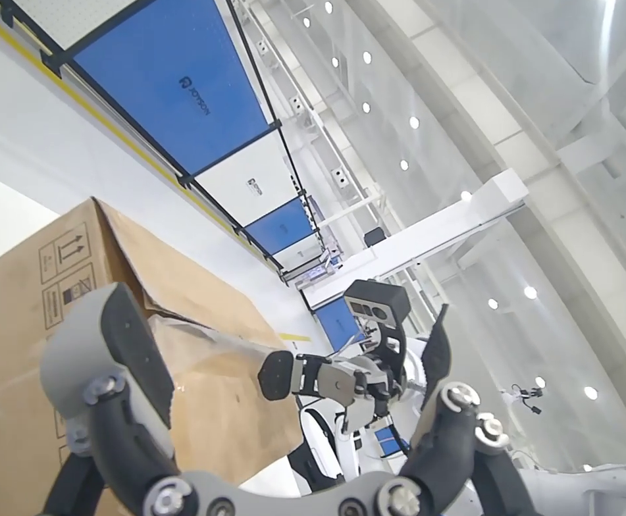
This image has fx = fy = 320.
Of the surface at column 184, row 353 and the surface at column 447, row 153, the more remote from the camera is the surface at column 447, row 153.
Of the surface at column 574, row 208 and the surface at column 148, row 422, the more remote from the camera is the surface at column 574, row 208.
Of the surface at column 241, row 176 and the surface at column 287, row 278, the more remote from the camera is the surface at column 287, row 278.
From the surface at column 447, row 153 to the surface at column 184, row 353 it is 6.68 meters.
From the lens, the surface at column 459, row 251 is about 6.59 meters away.
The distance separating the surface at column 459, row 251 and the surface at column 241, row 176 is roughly 5.02 meters.
